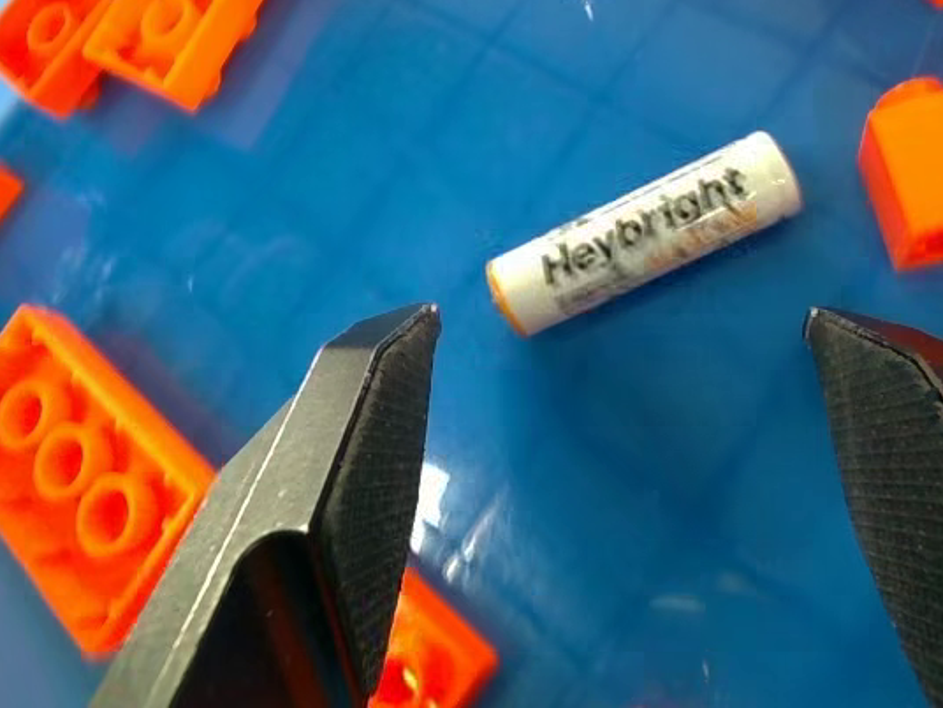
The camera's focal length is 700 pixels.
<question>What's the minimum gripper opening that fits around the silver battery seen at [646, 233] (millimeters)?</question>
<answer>14 mm.</answer>
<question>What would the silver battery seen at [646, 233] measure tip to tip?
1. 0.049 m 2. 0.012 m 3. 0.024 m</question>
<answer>1</answer>
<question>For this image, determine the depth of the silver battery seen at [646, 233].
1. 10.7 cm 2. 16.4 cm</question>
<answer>1</answer>
